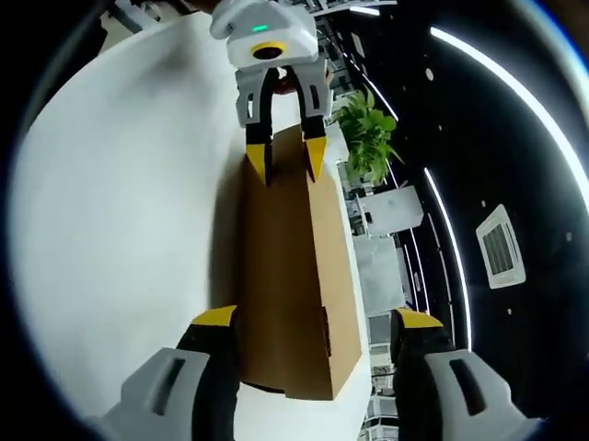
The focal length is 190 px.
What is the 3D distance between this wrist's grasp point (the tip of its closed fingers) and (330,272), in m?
0.056

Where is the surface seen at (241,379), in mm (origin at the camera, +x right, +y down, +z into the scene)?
(-66, 154, 136)

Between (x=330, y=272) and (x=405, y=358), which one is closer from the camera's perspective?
(x=405, y=358)

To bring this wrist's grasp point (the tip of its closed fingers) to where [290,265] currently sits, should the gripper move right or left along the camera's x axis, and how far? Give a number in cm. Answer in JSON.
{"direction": "left", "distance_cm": 2.7}

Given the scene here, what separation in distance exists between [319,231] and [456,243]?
4423 mm

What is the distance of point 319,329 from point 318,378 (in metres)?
0.044

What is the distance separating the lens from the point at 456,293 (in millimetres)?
3445

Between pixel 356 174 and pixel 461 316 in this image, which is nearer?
pixel 356 174

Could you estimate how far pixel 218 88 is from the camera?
229mm

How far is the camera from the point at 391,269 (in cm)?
107.7

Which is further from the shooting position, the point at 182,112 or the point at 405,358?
the point at 182,112

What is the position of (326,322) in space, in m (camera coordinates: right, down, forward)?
(0.014, 0.076, 0.136)

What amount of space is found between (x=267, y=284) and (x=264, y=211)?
7.9 cm

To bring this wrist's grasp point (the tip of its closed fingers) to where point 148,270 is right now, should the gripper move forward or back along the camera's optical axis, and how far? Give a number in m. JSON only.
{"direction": "back", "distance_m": 0.025}

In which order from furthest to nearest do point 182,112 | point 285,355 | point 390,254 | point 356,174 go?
point 390,254 > point 356,174 > point 182,112 > point 285,355

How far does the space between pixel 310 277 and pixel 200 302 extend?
0.327 ft

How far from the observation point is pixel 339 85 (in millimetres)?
4390

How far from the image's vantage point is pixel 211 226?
7.00 inches

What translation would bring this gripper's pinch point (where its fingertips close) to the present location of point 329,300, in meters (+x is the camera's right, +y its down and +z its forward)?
(0.007, 0.011, 0.030)

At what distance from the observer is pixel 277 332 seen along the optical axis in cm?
14.5

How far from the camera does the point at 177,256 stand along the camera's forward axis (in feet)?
0.431

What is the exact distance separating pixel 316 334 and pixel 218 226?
14.2 centimetres

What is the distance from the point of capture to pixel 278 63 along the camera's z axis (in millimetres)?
133

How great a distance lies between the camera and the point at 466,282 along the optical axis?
3005 mm

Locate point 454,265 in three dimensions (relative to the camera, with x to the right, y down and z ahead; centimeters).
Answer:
(344.1, 97.1, 355.8)

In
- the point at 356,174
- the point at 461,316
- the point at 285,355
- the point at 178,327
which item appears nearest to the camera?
the point at 178,327

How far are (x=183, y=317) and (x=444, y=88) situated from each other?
3559 millimetres
